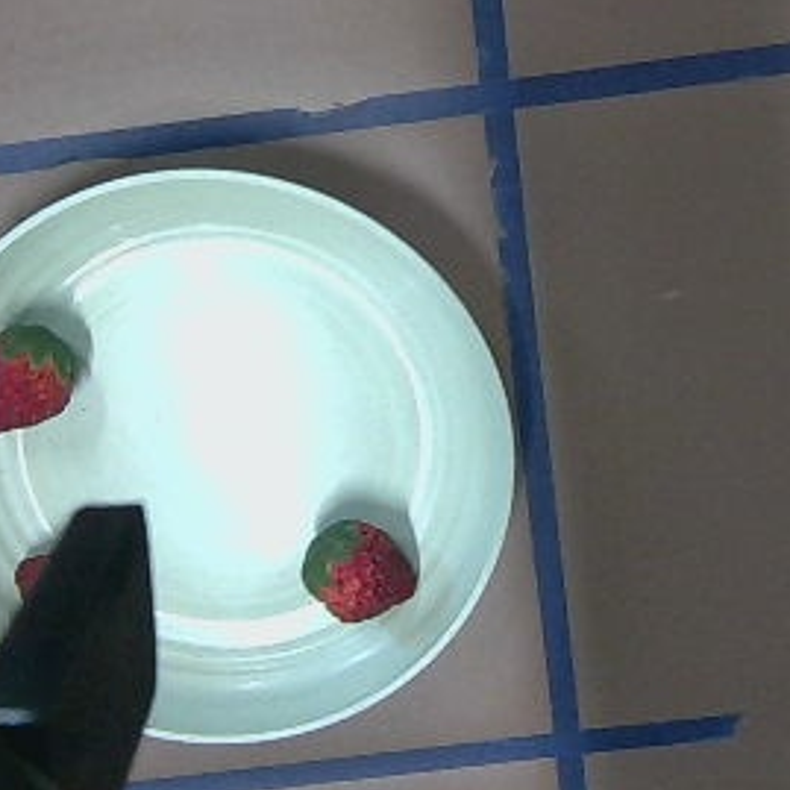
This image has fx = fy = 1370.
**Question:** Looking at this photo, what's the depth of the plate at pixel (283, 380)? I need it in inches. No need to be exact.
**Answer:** 18 inches

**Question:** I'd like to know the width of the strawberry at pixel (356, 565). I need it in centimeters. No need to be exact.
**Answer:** 3 centimeters

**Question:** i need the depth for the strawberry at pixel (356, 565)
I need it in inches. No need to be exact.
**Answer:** 18 inches

